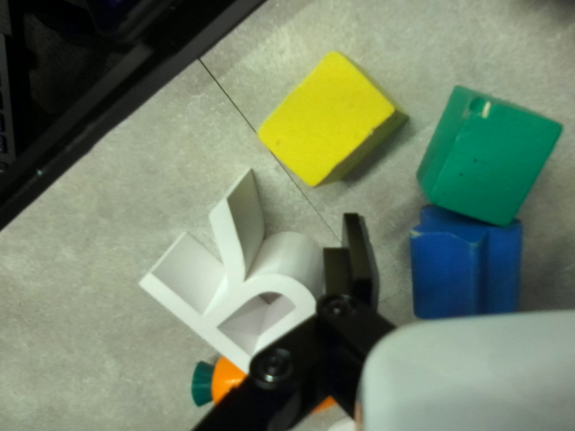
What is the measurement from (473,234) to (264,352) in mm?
96

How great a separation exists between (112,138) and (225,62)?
0.209ft

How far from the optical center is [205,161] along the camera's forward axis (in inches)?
7.66

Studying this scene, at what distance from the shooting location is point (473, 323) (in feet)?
0.257

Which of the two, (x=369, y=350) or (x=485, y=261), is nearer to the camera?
(x=369, y=350)

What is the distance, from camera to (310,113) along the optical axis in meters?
0.144

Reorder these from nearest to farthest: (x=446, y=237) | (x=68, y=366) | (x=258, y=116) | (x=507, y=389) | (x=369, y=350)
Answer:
(x=507, y=389) < (x=369, y=350) < (x=446, y=237) < (x=258, y=116) < (x=68, y=366)

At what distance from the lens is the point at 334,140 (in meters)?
0.146

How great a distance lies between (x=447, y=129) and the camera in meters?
0.156

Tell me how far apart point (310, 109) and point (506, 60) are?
0.082m

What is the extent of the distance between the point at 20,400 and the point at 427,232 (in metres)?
0.270

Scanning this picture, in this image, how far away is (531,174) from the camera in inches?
5.67

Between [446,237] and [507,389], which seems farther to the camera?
[446,237]

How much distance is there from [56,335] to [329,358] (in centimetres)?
20.7

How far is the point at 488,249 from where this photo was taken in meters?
0.159

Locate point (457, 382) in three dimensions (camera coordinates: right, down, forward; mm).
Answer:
(28, 27, 69)

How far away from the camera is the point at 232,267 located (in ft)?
0.548

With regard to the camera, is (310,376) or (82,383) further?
(82,383)

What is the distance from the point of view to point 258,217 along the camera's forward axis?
0.194 meters

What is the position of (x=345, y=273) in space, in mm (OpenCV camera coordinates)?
(17, 17, 126)

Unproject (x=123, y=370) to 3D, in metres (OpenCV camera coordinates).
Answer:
(-0.095, 0.090, 0.252)

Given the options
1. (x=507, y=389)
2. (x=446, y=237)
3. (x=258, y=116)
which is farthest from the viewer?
(x=258, y=116)

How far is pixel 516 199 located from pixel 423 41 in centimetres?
6.9
